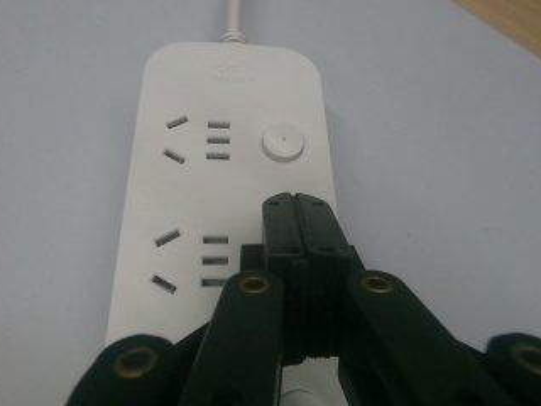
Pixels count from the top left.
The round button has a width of 14 millimeters.
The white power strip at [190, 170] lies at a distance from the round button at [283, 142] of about 33 millimeters.
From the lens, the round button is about 126 millimeters away.
